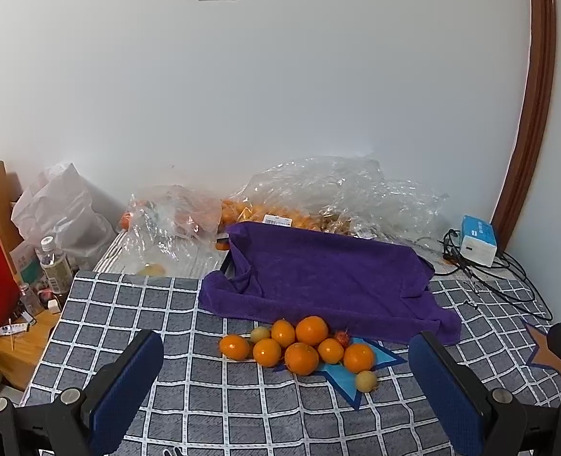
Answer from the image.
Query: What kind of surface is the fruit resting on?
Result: A table with a dark grey and white checked cloth
Query: Am I right that the small red fruit at column 342, row 337 is closer to the camera than the purple towel at column 328, row 279, or not?
Result: yes
Query: I need the actual distance from the spot at pixel column 431, row 54 to the small red fruit at column 342, row 337, not the on-screen one.
Result: Somewhere around 0.607 metres.
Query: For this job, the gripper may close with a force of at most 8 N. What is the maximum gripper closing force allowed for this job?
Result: 8 N
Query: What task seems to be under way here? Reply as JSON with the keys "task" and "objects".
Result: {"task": "picking up or sorting round fruits on a table", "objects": ["round fruits", "purple cloth"]}
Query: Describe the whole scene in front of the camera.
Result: A table covered with a grey checked cloth stands against a pale wall, with a group of round fruits, mostly orange, near the middle. Behind the fruit is a purple cloth draped over something, with clear plastic bags further back. A small blue and white box and black cables are on the right, and a white bag and bottles are on the left.
